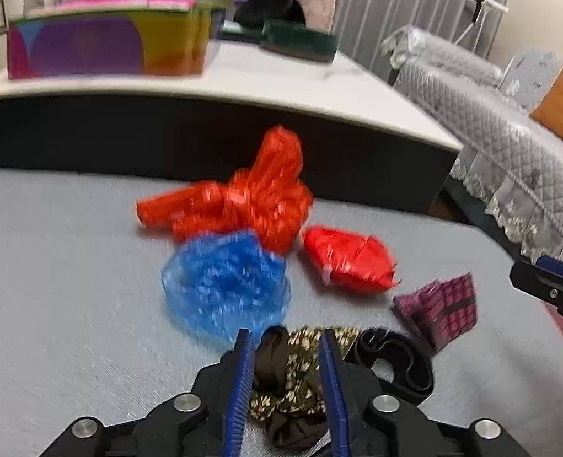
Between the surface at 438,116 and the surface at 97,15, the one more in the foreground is the surface at 97,15.
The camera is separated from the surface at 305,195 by 0.278 meters.
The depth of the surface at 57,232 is 0.245 meters.
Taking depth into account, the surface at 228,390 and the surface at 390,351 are 0.154 meters apart.
